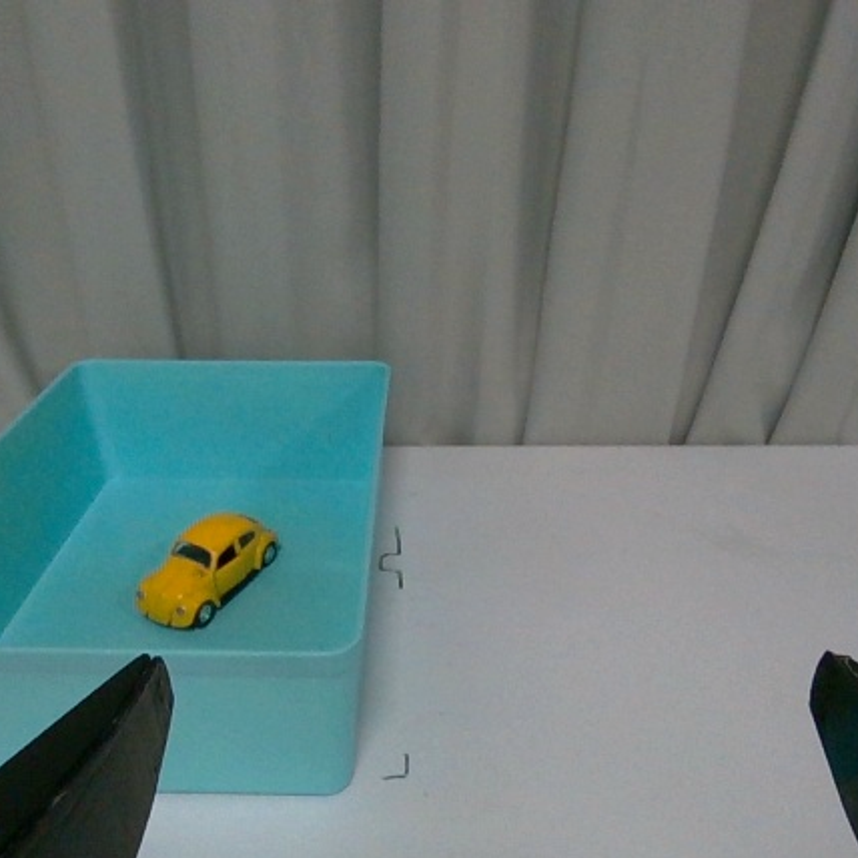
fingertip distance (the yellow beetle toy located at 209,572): 387 millimeters.
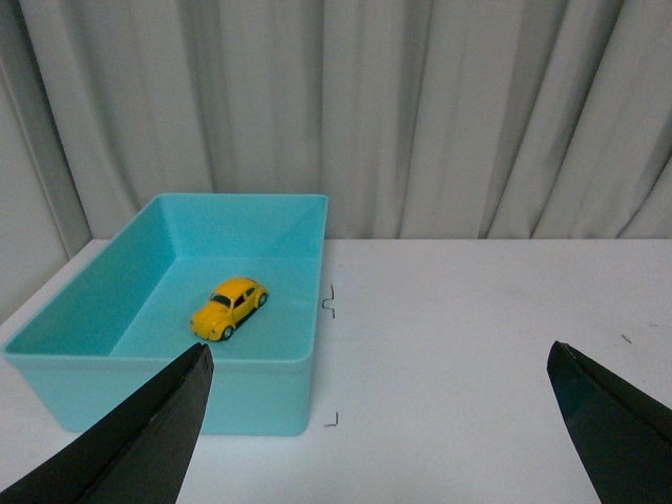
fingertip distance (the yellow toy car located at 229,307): 375 millimeters.
